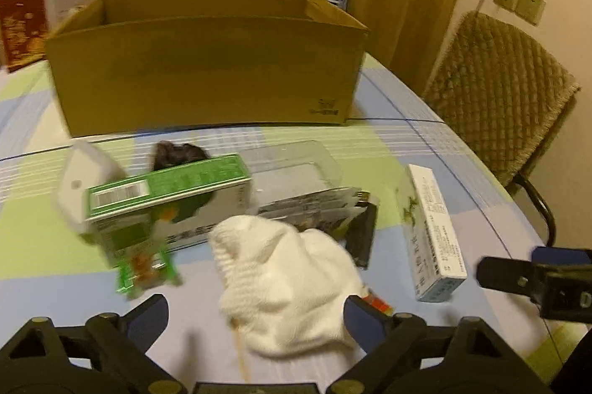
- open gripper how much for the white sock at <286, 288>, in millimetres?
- 87mm
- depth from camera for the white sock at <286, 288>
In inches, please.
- 6.7in
